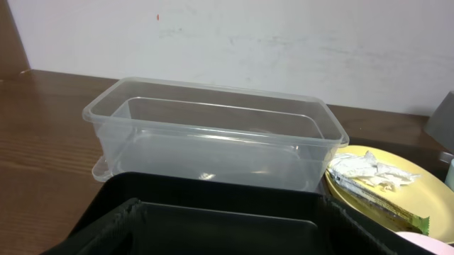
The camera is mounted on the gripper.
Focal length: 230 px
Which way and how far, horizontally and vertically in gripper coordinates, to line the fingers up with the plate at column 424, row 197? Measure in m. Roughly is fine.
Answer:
0.29 to the right, then 0.17 down
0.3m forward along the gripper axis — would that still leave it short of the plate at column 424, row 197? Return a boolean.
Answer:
False
